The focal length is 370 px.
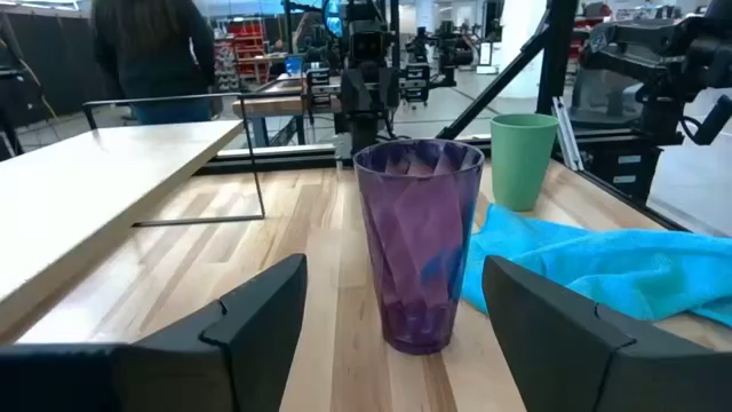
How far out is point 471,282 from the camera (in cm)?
37.1

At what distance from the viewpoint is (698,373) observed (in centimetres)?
4.6

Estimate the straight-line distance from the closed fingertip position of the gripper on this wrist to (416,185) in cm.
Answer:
12.5

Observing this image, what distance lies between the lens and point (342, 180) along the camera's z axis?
68.4cm

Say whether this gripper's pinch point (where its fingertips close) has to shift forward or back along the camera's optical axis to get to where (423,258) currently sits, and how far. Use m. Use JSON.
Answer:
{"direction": "forward", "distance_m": 0.146}

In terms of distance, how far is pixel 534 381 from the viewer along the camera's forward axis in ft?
0.27

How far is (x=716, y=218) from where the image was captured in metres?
2.18

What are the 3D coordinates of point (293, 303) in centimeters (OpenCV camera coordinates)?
(-1.8, 2.3, 9.0)

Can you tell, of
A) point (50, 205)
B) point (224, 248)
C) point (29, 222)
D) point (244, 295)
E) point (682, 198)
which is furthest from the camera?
point (682, 198)

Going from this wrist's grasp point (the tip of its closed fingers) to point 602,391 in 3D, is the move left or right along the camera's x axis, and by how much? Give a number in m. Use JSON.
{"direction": "right", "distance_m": 0.029}

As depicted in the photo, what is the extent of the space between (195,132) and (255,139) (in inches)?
61.97

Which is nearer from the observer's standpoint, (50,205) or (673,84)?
(50,205)

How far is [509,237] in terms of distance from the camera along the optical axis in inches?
17.03

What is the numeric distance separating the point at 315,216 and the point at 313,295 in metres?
0.19

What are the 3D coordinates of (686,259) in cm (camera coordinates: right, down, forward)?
(29.7, 4.7, 34.2)

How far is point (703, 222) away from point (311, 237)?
2.61 metres

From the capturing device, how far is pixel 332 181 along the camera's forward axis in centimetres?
68.0

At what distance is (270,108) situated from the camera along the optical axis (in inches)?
69.36

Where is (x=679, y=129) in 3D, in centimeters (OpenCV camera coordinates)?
(64.9, -16.5, 76.4)

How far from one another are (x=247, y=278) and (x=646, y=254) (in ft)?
1.34

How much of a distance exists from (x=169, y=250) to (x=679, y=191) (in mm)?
3177

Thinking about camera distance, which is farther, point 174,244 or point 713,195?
point 713,195

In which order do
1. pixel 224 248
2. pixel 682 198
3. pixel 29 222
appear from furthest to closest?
1. pixel 682 198
2. pixel 224 248
3. pixel 29 222

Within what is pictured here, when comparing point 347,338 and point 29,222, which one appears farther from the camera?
point 347,338

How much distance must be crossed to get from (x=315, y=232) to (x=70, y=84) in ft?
11.78

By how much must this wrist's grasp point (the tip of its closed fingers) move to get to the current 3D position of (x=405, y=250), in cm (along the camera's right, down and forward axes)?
(1.5, 0.9, 14.5)

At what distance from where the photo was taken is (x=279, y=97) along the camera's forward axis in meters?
1.76
